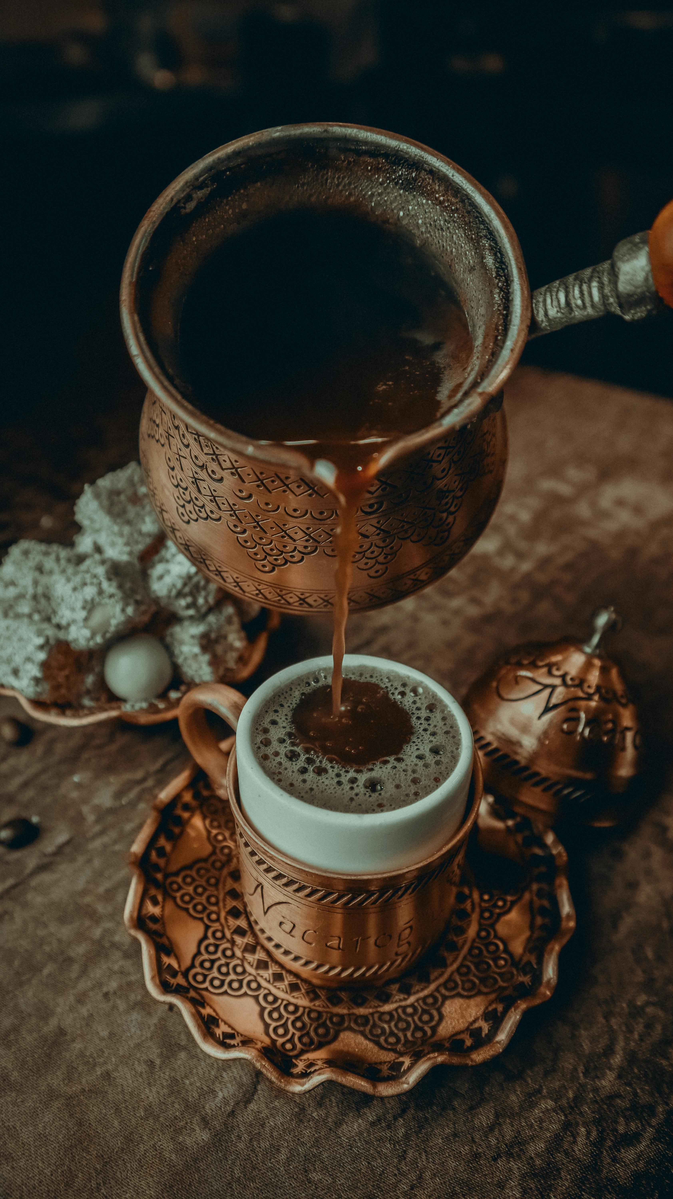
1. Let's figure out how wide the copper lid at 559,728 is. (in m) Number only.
0.058
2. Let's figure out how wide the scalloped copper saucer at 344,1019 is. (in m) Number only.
0.112
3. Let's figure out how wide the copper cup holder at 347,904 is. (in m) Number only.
0.064
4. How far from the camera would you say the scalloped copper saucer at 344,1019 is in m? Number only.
0.236
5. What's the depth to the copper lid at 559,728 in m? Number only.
0.280
